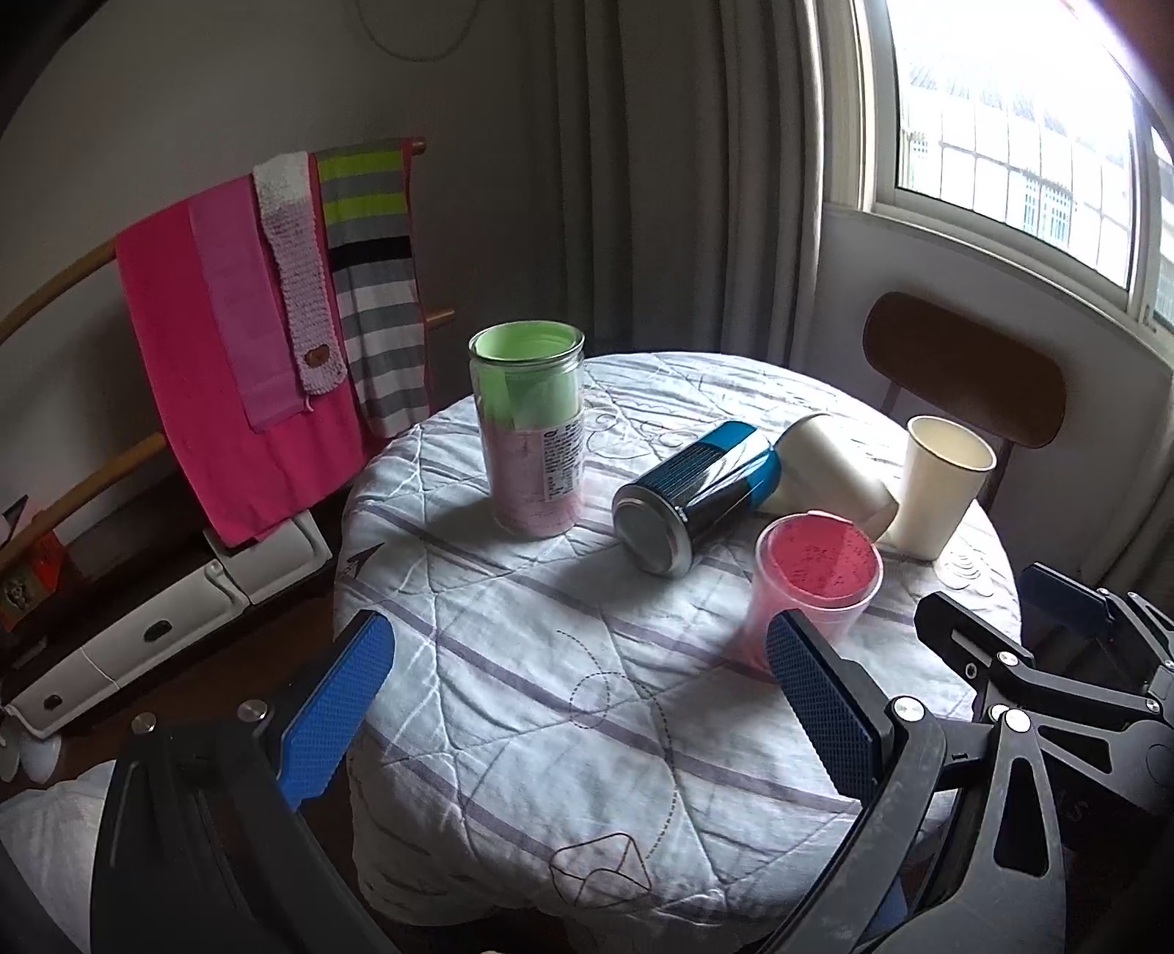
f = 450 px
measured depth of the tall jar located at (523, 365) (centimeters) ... 22.5
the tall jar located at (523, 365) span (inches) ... 5.5
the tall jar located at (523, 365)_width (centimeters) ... 6.1
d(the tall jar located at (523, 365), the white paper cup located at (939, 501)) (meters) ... 0.270
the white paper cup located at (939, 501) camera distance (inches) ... 8.8
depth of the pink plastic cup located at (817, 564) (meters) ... 0.218
